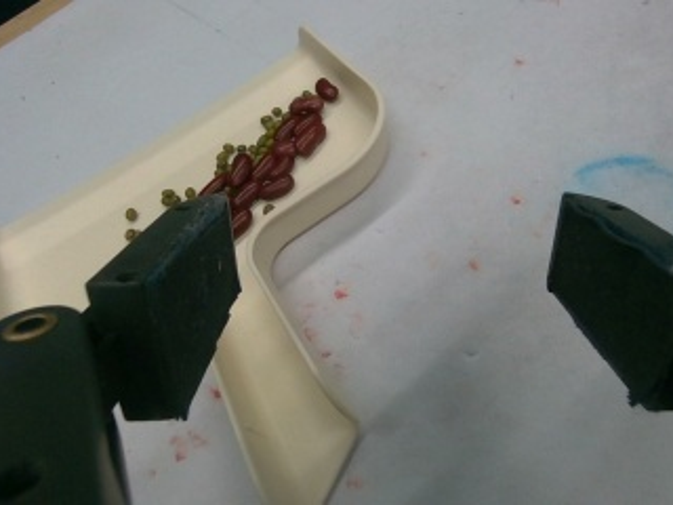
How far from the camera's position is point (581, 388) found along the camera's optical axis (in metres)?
0.12

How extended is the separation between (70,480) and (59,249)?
0.19m

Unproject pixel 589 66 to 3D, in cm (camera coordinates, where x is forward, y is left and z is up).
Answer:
(17.5, -10.2, 7.5)

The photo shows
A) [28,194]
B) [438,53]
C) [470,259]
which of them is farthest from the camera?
[28,194]

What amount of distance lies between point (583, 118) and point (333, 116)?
0.334ft

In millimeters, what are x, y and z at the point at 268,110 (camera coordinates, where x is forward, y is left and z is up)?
(217, 32, 67)

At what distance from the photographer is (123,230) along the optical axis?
20.4 cm

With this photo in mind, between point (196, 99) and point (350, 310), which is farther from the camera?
point (196, 99)

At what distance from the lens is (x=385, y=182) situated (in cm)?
17.6

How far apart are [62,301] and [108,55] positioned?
0.570 feet

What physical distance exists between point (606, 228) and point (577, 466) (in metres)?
0.07

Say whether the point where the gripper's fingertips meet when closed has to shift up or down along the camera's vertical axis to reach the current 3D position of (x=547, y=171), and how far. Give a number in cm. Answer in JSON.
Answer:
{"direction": "up", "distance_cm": 2.4}

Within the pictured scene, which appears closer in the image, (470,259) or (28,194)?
(470,259)

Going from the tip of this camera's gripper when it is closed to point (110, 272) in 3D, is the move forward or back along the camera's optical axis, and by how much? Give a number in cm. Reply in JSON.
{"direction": "back", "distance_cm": 2.9}

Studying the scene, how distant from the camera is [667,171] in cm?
14.3

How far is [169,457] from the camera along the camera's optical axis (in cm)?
14.6

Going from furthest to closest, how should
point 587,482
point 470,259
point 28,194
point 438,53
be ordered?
point 28,194 > point 438,53 > point 470,259 > point 587,482

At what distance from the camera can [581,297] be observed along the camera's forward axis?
9.1 cm

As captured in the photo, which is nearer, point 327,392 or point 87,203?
point 327,392

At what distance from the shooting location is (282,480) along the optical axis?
5.18 inches

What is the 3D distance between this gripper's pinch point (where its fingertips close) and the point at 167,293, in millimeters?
51

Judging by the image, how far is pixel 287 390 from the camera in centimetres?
14.5

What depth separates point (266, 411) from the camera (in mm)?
144

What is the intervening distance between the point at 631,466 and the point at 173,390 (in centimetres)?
10.9

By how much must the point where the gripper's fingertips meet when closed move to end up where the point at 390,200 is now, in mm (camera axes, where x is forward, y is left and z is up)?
(63, -8, 15)

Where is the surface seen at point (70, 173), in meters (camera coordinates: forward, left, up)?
(0.238, 0.133, 0.040)
